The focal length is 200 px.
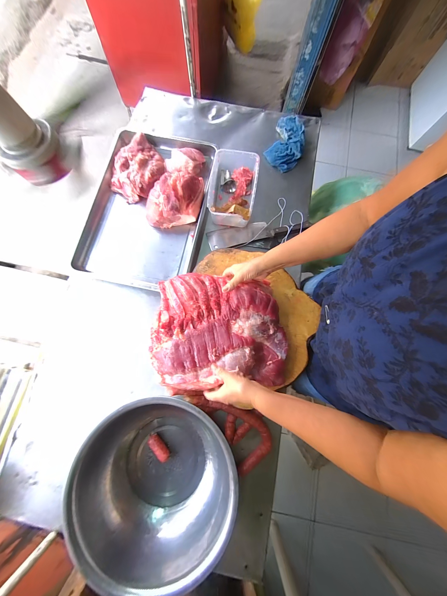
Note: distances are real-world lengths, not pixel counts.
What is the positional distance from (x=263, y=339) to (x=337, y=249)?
26.8cm

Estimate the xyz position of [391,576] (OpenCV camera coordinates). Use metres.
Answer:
(0.785, 1.306, 0.925)

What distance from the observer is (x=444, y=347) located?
0.16m

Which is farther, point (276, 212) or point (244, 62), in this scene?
point (244, 62)

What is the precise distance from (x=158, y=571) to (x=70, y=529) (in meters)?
0.21

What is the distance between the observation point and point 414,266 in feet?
0.64

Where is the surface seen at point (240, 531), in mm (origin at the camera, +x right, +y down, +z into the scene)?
(43, 608, 516)

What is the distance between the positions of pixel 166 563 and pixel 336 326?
62.9 centimetres

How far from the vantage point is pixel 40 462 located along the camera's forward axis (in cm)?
55.2

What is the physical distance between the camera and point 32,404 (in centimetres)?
58.9

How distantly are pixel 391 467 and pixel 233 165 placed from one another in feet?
2.84

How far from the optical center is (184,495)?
1.747ft

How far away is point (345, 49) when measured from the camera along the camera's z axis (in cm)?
126.9

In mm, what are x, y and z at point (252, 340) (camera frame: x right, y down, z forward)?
(72, 107, 496)

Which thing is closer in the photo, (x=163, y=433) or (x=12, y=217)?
(x=163, y=433)

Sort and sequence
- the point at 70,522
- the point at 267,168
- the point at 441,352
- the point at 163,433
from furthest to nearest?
the point at 267,168
the point at 163,433
the point at 70,522
the point at 441,352

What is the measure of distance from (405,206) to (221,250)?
1.445ft

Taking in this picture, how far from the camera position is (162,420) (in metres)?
0.58

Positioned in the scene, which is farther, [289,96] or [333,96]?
[333,96]

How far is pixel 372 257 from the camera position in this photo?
9.79 inches

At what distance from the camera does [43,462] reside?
21.78 inches

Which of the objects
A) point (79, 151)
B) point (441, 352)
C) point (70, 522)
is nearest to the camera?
point (441, 352)

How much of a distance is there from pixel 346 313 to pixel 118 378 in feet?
2.09
